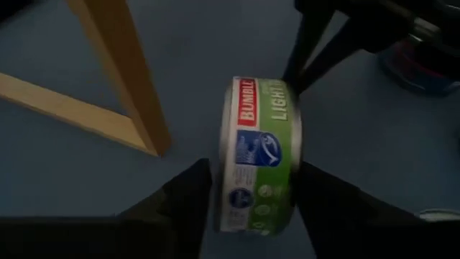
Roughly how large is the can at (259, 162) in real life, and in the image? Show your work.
Real size ≈ 7.0 cm
Edges: (254, 232), (265, 79)
Size in the image = √((265 - 254)² + (232 - 79)²) = 153 px
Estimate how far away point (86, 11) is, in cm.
8.4
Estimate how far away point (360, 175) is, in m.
0.180
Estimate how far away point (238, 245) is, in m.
0.152
